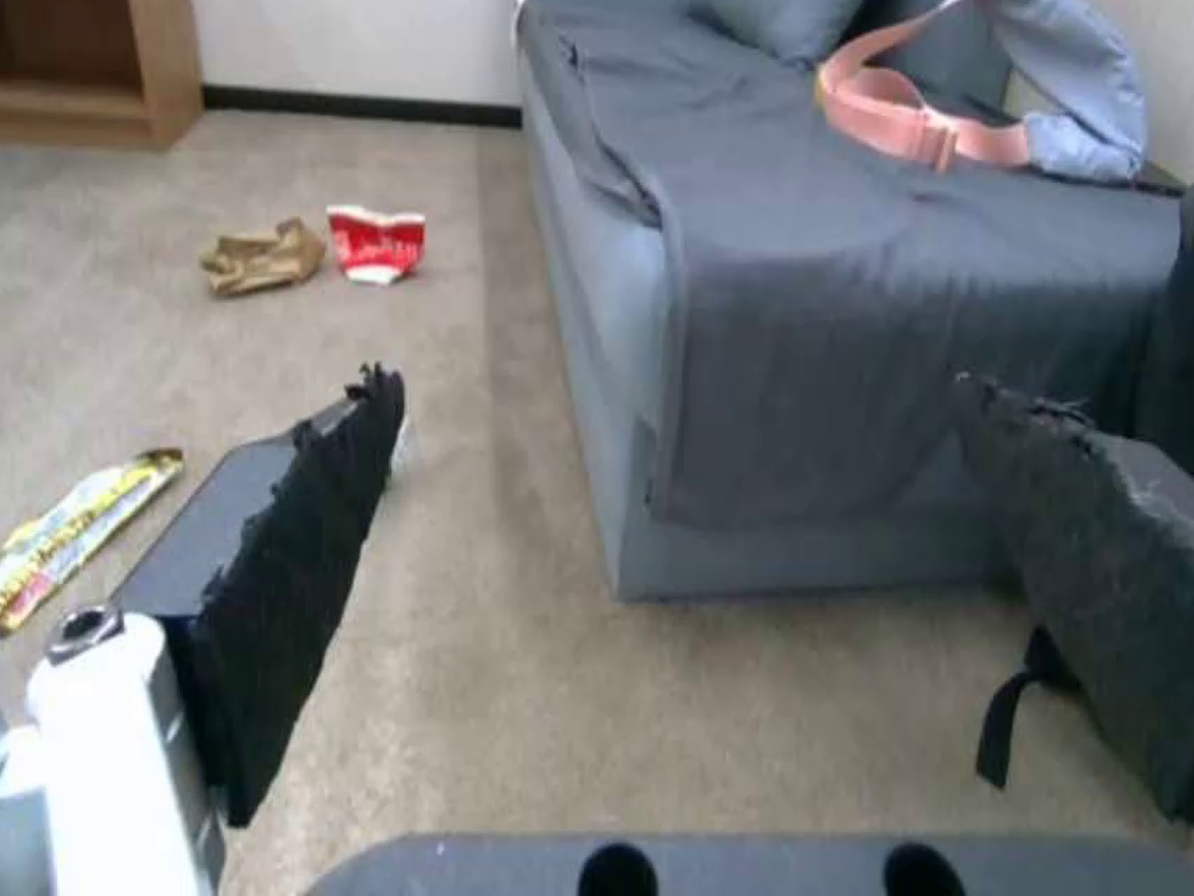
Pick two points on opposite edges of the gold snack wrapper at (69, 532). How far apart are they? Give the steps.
True size: about 5.9 cm
Endpoints: (49, 511), (92, 555)
Size in the image = sqrt((92 - 49)^2 + (555 - 511)^2) = 62 px
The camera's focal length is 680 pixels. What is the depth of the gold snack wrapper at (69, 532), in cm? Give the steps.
Depth = focal length * true size / size in the image = 680 * 5.9 / 62 = 64.7 cm
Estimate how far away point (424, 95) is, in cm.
188.1
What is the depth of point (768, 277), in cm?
53.0
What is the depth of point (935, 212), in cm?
67.3
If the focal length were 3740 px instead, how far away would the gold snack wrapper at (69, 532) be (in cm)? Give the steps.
Depth = focal length * true size / size in the image = 3740 * 5.9 / 62 = 355.9 cm
